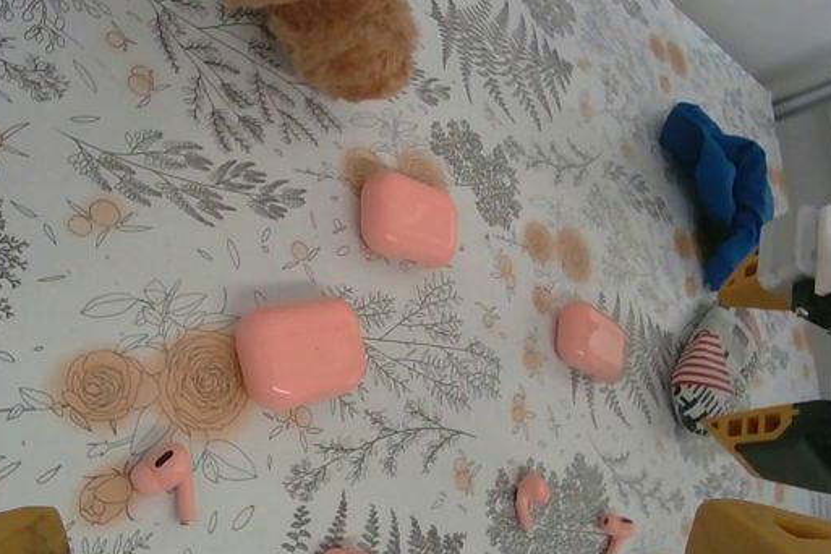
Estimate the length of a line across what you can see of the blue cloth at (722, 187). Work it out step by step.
Real size ≈ 6.4 cm
Edges: (695, 197), (767, 173)
Apparent size = √((767 - 695)² + (197 - 173)²) = 76 px
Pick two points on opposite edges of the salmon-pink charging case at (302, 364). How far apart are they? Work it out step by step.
Real size ≈ 4.2 cm
Edges: (293, 304), (308, 401)
Apparent size = √((308 - 293)² + (401 - 304)²) = 98 px
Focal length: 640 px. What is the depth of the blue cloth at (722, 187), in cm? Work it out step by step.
Distance from the camera = focal length × real size / apparent size = 640 × 6.4 / 76 = 53.9 cm
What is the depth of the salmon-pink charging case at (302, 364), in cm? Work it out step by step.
Distance from the camera = focal length × real size / apparent size = 640 × 4.2 / 98 = 27.4 cm
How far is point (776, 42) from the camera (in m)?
0.77
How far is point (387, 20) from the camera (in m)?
0.28
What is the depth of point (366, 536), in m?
0.29
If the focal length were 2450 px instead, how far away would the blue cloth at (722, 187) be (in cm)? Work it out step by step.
Distance from the camera = focal length × real size / apparent size = 2450 × 6.4 / 76 = 206.3 cm
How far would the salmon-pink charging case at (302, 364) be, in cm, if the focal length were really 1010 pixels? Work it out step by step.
Distance from the camera = focal length × real size / apparent size = 1010 × 4.2 / 98 = 43.3 cm
